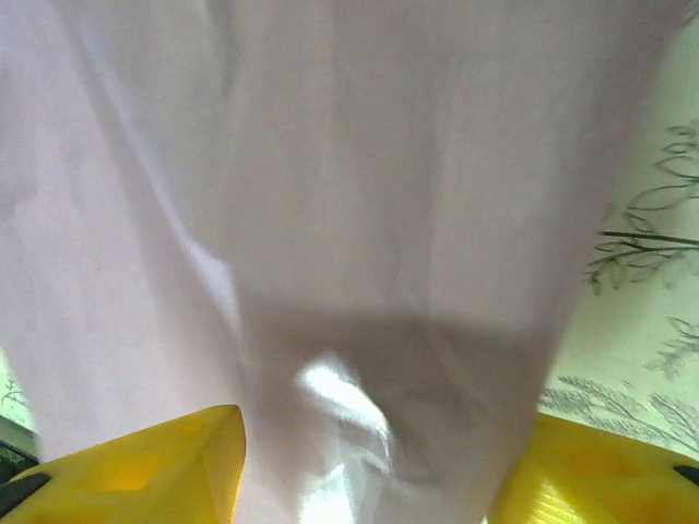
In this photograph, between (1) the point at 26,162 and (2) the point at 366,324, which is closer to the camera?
(2) the point at 366,324

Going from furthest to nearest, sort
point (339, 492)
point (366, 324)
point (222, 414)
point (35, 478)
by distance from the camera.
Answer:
1. point (339, 492)
2. point (366, 324)
3. point (222, 414)
4. point (35, 478)

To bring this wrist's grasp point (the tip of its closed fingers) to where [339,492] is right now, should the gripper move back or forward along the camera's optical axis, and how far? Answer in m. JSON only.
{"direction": "forward", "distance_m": 0.034}

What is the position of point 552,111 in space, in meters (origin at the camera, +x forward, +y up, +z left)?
(0.075, 0.027, -0.035)

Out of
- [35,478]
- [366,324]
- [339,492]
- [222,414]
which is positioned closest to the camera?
[35,478]

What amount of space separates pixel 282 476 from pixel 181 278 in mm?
72

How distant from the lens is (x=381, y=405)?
10.9cm

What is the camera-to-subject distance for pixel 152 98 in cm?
11.1

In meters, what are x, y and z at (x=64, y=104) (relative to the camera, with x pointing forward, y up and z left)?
(0.128, 0.048, 0.088)

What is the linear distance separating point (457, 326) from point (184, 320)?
0.09 meters

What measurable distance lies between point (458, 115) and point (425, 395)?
65 mm

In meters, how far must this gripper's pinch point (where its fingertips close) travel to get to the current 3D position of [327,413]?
0.03

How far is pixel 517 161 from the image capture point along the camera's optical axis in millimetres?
80

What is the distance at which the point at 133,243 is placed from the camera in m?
0.14

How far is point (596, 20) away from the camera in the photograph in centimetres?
6.8

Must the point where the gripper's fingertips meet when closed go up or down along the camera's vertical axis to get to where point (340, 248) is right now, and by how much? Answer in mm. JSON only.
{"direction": "up", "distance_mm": 39}

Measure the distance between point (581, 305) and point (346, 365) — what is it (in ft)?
0.19

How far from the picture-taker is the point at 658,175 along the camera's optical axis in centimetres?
7.4

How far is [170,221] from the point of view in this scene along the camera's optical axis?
12.2 centimetres

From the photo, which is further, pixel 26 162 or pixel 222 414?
pixel 26 162

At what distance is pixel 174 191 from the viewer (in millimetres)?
117

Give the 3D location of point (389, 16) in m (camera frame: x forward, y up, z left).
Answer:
(0.078, 0.045, -0.007)

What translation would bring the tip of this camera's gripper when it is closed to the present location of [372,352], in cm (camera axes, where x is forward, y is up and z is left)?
(1.4, 1.3, -0.4)

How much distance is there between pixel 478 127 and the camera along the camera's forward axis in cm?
8.0

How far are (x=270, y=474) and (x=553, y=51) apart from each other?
0.14 meters

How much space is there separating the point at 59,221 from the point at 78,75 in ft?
0.19

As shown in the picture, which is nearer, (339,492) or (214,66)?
(214,66)
